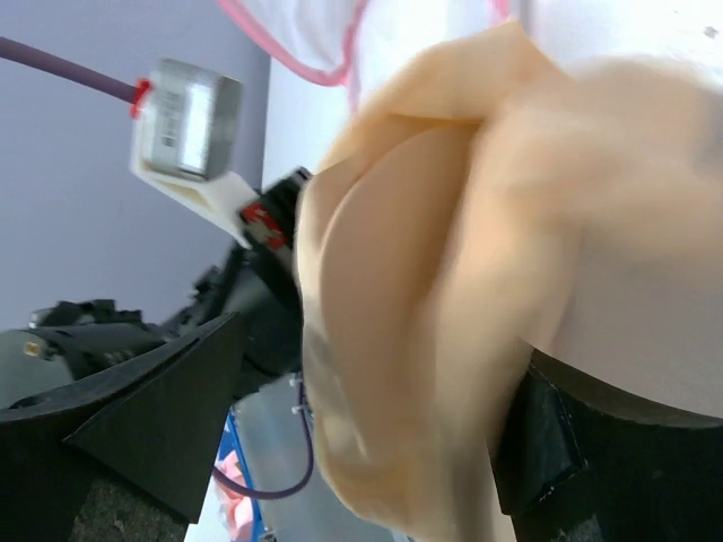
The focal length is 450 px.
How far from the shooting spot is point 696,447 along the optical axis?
0.148ft

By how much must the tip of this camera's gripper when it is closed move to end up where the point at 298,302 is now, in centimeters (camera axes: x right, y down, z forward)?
(-2.6, -0.4, 4.2)

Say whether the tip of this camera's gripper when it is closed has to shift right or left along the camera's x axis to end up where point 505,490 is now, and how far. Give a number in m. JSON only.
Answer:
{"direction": "right", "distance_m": 0.038}

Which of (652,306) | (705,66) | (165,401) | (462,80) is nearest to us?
(165,401)

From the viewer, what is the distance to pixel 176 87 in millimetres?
160

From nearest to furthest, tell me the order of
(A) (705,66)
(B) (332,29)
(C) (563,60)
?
(A) (705,66)
(C) (563,60)
(B) (332,29)

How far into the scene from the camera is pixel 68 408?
70 millimetres

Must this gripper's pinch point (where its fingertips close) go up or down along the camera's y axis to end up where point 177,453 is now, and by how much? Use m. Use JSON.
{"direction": "down", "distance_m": 0.023}

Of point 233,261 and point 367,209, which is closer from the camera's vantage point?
point 367,209

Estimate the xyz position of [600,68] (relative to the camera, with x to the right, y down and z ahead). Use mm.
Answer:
(91, -79, 174)

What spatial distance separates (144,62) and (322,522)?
0.592 metres

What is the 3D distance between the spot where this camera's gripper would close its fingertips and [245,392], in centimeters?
9.6

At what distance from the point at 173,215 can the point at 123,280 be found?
0.128 m

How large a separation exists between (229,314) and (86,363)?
0.185 feet

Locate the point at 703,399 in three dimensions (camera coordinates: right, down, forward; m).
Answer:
(0.119, 0.047, 0.157)

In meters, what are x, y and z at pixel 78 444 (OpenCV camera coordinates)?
(-0.044, 0.027, 0.066)

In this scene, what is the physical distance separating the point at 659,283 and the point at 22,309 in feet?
2.463

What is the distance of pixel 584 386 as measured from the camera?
0.086 meters

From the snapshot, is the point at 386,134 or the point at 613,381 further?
the point at 613,381

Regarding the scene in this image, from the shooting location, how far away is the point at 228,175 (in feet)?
0.597

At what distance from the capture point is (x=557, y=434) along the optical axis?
3.07 inches

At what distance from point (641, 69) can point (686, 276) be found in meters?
0.078

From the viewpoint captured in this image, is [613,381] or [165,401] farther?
[613,381]

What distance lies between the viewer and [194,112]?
0.531 feet

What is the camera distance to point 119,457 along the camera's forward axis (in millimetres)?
77

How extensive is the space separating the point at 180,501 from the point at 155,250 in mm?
624

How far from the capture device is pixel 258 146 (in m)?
0.632
